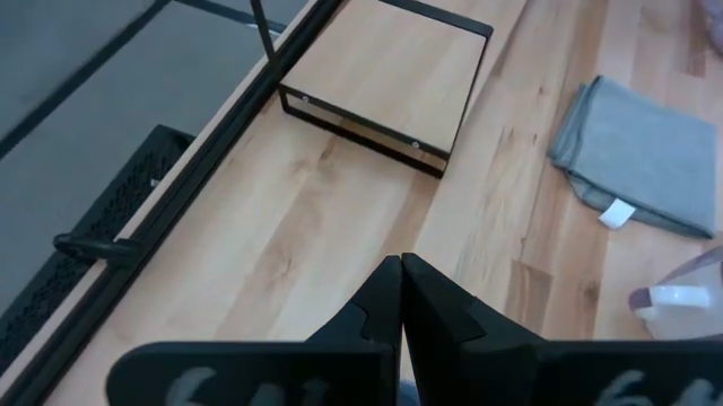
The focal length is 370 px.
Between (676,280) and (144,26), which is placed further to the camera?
(144,26)

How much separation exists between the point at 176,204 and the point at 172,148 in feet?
1.335

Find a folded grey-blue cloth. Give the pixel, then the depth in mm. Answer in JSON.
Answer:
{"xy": [638, 152], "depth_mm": 393}

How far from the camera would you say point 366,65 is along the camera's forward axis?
0.404 meters

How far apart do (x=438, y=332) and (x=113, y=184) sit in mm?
758

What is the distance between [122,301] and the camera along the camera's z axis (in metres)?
0.327

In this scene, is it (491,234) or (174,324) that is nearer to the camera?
(174,324)

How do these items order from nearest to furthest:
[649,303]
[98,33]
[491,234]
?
1. [649,303]
2. [491,234]
3. [98,33]

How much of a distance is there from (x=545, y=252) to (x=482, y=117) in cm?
17.1

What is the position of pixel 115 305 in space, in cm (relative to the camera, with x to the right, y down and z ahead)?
(-22.4, 8.8, 32.5)

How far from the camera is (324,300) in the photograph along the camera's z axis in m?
0.331

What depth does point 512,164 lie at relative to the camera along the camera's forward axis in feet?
1.316

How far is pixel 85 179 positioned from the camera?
1.333 m

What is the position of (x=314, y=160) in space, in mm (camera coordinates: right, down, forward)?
(-55, -50, 399)

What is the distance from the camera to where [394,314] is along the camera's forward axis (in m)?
0.068

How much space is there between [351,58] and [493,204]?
223 millimetres

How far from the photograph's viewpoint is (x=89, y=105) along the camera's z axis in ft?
4.894

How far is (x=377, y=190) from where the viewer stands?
38.4 centimetres

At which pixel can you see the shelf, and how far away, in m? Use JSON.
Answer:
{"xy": [389, 84], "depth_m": 0.392}
